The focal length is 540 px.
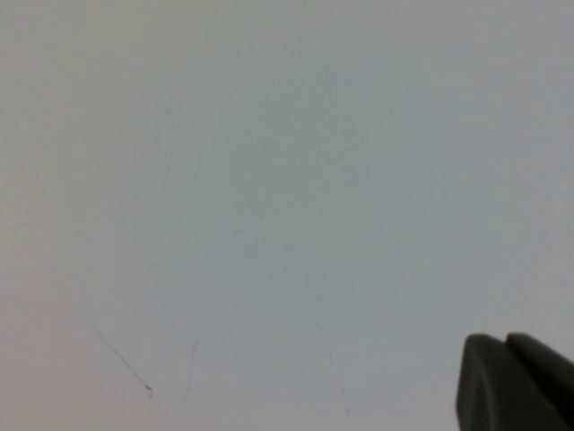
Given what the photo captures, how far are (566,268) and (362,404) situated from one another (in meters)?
0.145

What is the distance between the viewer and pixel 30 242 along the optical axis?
1.160ft

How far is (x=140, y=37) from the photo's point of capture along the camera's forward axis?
1.093ft

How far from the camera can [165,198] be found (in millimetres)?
340

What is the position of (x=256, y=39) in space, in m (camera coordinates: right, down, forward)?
(-0.017, -0.112, 0.326)

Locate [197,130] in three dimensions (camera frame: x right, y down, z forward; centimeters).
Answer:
(-5.4, -5.9, 33.3)

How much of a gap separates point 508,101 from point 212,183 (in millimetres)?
181

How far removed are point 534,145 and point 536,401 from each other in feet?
0.862

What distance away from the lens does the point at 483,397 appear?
9.9 cm

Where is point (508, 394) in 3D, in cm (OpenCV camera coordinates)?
(3.6, 2.7, 8.9)

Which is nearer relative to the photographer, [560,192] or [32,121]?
[560,192]

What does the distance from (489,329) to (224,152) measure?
0.192 metres

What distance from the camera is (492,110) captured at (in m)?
0.316

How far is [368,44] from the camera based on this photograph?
1.047ft

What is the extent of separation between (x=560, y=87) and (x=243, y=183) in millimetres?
191

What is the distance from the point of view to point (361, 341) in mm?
334

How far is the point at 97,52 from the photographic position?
13.25 inches

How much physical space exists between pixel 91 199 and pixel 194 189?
67 millimetres

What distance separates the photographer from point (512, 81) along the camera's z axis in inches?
12.35

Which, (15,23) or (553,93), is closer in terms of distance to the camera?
(553,93)
